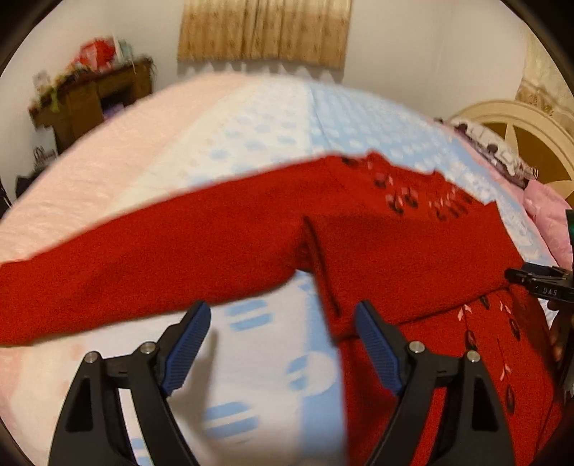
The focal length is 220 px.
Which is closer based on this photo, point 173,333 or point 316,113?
point 173,333

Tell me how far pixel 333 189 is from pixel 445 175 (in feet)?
1.054

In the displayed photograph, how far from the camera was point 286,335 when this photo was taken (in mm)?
131

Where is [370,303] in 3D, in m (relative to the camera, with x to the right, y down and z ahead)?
(0.045, 0.030, 0.102)

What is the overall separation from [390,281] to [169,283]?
0.161 metres

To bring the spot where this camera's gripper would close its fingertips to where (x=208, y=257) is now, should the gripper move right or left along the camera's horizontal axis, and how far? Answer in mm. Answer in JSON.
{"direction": "left", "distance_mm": 53}

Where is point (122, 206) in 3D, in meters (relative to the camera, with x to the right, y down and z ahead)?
(-0.169, -0.041, 0.188)

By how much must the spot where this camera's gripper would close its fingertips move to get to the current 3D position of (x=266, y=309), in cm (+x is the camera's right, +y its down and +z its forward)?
(-0.9, 0.8, 1.1)

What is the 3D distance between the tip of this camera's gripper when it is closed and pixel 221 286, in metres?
0.043

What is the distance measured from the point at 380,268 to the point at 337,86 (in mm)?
1087

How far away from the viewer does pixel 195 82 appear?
689 millimetres

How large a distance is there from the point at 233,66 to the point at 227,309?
2133 millimetres

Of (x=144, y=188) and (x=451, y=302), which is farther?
(x=144, y=188)

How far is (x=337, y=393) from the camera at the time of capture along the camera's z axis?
0.106m

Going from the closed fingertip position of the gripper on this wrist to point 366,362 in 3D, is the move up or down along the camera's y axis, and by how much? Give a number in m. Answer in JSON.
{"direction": "down", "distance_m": 0.038}

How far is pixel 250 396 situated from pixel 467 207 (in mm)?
407

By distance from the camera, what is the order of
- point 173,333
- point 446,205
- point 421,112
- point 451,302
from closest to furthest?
point 173,333 < point 451,302 < point 446,205 < point 421,112

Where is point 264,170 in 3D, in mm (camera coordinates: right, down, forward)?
(-19, -90, 253)

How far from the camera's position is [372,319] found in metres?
0.091

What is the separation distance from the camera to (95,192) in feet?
0.645

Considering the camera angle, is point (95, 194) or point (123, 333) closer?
point (123, 333)

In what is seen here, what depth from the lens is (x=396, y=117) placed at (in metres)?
0.617

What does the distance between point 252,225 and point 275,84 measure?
783 mm

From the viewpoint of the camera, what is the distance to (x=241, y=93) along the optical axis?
20.93 inches

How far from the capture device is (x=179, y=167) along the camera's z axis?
0.809ft

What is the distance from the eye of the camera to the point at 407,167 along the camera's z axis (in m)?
0.311

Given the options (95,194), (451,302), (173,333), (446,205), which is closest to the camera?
(173,333)
